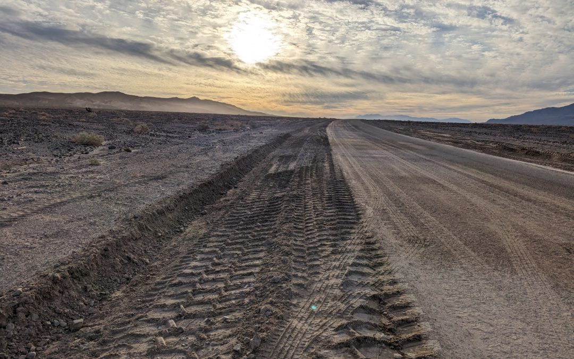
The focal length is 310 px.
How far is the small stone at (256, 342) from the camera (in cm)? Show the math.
Edges: (258, 333), (253, 351)
Actual span ≈ 14.9 cm
Span in pixels = √((258 - 253)² + (351 - 333)²) = 19 px
Depth = focal length · actual span / span in pixels = 310 · 14.9 / 19 = 243.1 cm
